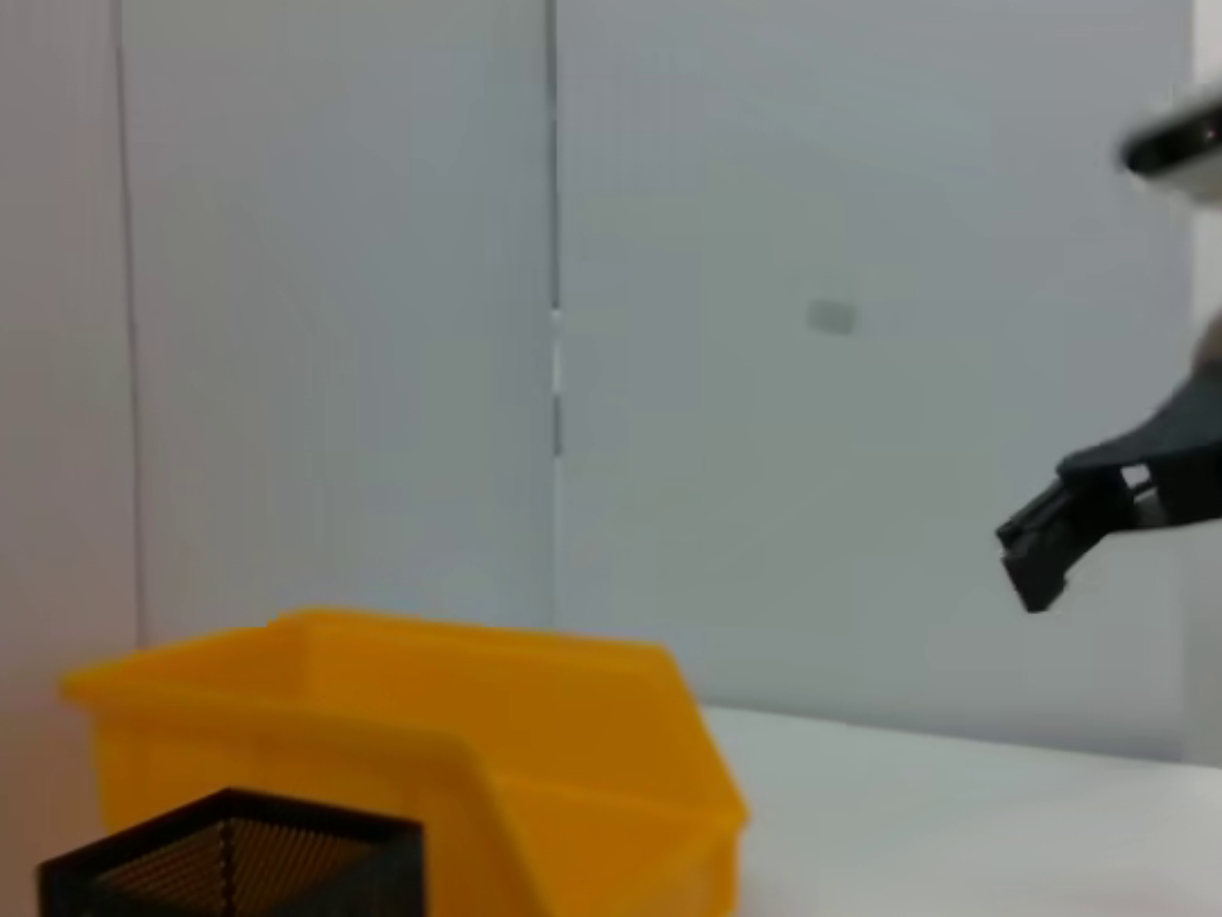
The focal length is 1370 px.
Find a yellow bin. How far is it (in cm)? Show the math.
Location: (560, 768)
Opposite edges: (98, 768), (737, 837)
Apparent size = √((737 − 98)² + (837 − 768)²) = 643 px
Real size ≈ 23.4 cm
Distance from the camera = focal length × real size ÷ apparent size = 1370 × 23.4 ÷ 643 = 49.9 cm
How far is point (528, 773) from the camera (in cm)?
55.5
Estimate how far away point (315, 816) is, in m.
0.39
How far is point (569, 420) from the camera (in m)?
0.93
